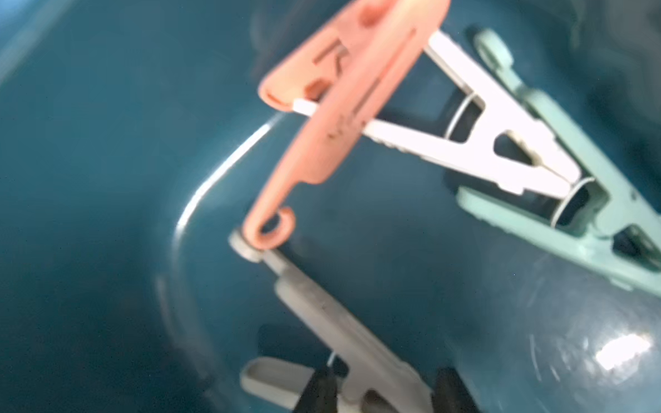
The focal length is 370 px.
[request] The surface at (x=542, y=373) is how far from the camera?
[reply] 4.1 in
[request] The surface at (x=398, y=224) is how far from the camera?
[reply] 4.5 in
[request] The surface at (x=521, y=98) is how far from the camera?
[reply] 3.6 in
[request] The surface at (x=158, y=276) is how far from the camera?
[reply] 5.3 in
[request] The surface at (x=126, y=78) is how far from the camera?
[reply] 3.4 in
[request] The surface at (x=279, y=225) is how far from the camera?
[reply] 4.2 in
